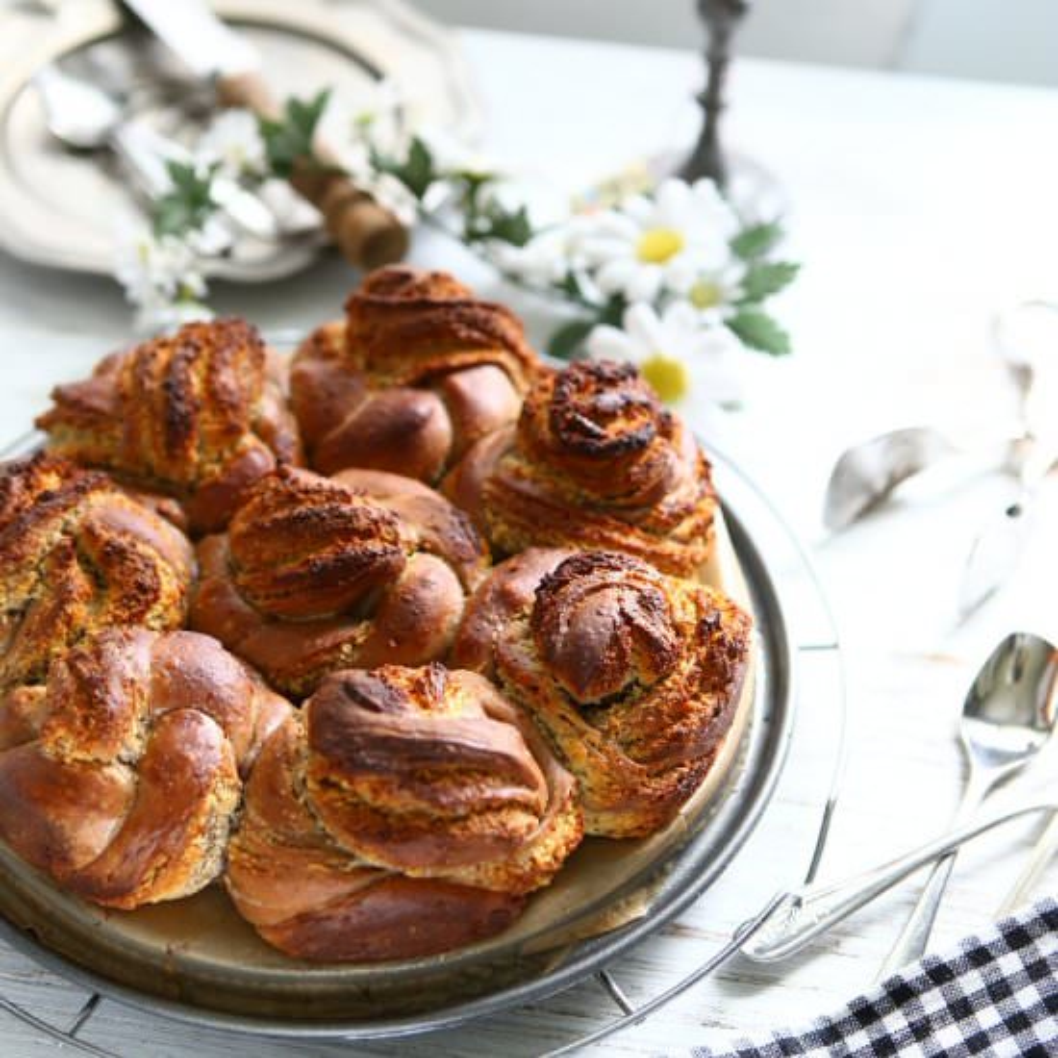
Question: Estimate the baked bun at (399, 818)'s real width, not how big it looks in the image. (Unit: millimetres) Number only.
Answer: 95

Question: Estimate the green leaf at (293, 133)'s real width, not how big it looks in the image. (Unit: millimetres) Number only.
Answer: 28

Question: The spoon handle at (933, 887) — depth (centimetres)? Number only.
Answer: 68.2

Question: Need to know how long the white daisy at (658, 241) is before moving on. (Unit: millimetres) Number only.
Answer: 56

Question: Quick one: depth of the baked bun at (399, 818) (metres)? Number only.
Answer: 0.608

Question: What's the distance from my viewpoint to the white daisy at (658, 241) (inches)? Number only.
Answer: 32.5

